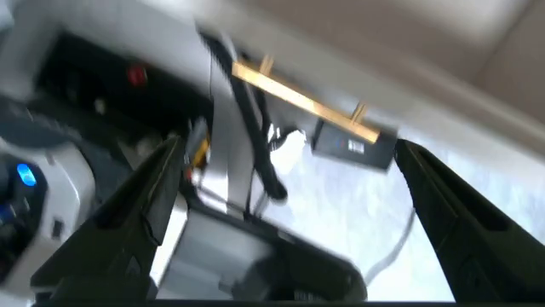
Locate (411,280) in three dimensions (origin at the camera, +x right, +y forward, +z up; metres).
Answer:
(0.492, 0.969, -0.448)

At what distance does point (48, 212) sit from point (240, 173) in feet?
0.991

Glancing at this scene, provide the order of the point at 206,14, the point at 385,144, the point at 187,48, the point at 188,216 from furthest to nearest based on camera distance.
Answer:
the point at 385,144 → the point at 187,48 → the point at 188,216 → the point at 206,14

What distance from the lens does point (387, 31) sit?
28.7cm

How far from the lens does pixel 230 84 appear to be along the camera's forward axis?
1.466 feet

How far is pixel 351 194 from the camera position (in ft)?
2.721

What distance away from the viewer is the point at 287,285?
0.946 feet

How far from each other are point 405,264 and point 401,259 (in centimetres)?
2.9

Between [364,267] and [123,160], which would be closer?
[123,160]

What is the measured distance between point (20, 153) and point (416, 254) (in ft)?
3.365

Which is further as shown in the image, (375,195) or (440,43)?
(375,195)

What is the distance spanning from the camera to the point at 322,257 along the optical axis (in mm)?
310

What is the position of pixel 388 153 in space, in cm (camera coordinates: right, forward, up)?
(31.1, 73.8, -0.1)

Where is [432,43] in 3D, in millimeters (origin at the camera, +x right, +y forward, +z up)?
(169, 290, 114)

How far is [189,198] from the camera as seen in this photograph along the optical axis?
0.293 m

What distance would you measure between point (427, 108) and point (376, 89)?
2.9cm

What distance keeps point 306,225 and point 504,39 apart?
28.77 inches

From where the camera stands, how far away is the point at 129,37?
43.3 cm

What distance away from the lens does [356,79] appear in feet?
0.491

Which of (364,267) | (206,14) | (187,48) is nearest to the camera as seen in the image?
(206,14)

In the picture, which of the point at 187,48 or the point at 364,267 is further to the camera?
the point at 364,267

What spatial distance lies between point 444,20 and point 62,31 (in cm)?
54.0

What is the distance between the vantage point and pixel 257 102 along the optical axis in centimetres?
47.9
